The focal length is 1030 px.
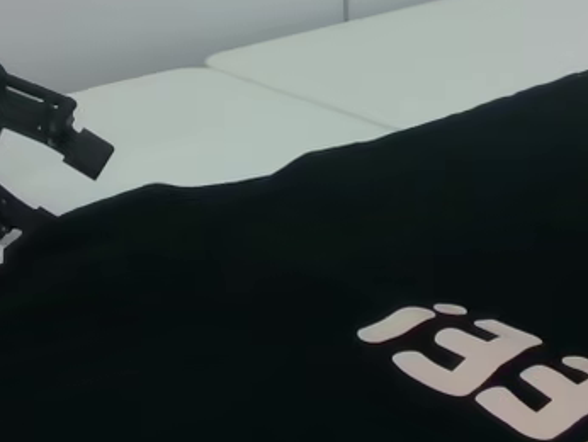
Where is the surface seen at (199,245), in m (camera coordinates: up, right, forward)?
(-0.012, -0.047, 0.513)

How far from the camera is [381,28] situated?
3.103 ft

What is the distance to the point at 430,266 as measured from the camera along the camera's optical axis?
1.579ft

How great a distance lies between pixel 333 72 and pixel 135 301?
40.3cm

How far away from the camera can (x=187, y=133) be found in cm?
70.1

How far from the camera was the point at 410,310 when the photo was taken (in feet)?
1.452

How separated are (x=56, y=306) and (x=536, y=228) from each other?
0.234 metres

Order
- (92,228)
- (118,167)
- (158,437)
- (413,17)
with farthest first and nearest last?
(413,17), (118,167), (92,228), (158,437)

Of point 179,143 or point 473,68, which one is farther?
point 473,68

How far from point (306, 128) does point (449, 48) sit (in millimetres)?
223

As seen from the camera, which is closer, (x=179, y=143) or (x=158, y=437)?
(x=158, y=437)

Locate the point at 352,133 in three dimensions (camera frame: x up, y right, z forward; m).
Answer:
(0.058, 0.039, 0.675)

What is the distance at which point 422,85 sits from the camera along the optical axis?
2.513ft

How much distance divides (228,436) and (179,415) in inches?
0.94

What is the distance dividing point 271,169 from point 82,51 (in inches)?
12.63

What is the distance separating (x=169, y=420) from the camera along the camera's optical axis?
0.378 m

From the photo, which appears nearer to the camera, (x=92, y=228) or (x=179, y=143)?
(x=92, y=228)

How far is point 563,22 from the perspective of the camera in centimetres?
91.3

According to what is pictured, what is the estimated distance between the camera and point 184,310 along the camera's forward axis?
1.485 feet

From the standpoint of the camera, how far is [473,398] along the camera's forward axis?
1.245ft

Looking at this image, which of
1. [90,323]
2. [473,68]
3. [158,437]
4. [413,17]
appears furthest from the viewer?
[413,17]

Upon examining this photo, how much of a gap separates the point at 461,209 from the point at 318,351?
156mm

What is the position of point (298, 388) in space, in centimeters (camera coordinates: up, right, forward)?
(-6.3, 0.2, 39.2)
